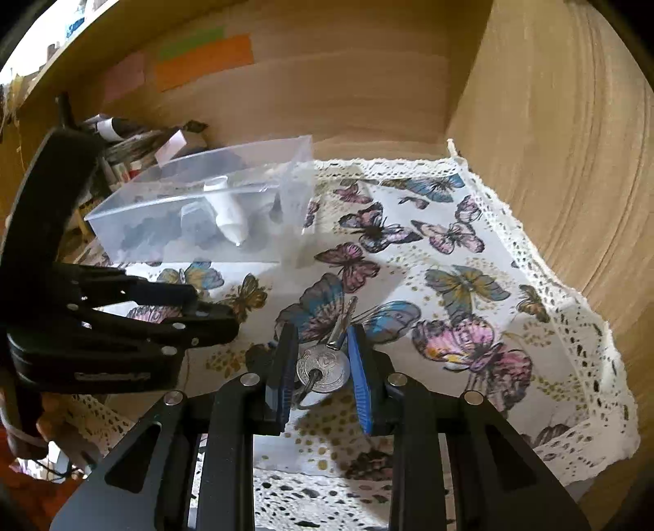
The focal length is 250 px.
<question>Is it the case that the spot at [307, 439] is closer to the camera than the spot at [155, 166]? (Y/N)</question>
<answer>Y</answer>
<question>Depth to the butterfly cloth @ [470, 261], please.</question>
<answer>19.7 cm</answer>
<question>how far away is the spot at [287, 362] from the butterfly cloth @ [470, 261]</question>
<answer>18.7 cm</answer>
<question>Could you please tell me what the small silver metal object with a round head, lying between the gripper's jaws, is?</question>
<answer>It is a key.</answer>
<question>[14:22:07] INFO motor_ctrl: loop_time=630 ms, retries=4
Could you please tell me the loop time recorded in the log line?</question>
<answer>630 ms</answer>
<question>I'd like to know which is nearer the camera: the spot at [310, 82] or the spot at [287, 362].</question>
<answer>The spot at [287, 362]</answer>
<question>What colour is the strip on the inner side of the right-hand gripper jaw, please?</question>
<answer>The strip is blue.</answer>
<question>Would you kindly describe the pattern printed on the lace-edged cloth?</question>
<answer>The cloth is printed with colourful butterflies.</answer>
